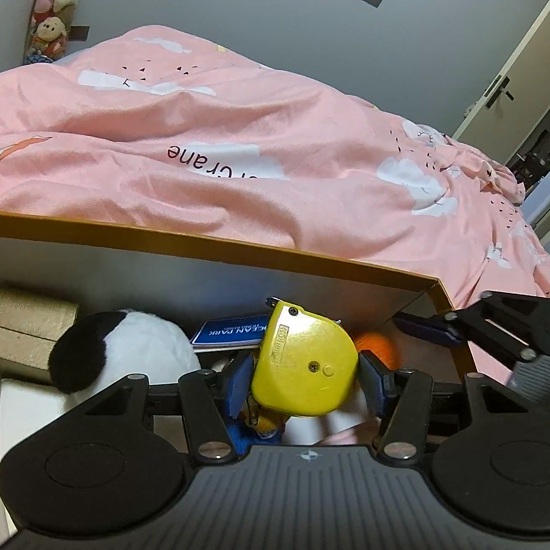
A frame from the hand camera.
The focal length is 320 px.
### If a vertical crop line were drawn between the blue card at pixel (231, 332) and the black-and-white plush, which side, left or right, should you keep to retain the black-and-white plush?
left

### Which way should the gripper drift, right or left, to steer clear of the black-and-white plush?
right

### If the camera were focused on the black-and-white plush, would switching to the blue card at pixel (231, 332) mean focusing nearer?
no

